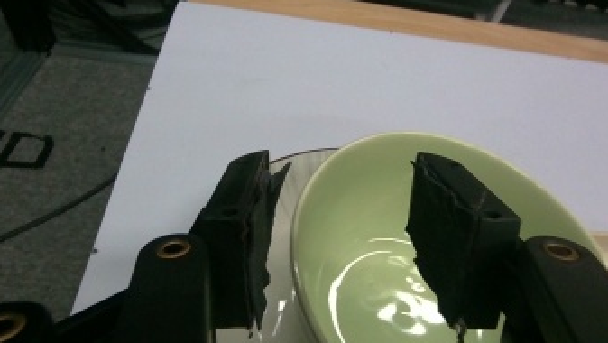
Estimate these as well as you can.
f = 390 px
Looking through the camera, the green bowl at column 394, row 260 is about 20.4 centimeters away.
In this image, the depth of the surface at column 273, row 0 is roughly 41.7 centimeters.
The range from the camera to the surface at column 112, row 47 is 130.3 centimeters.
The camera is separated from the surface at column 17, row 125 by 103.4 centimeters.
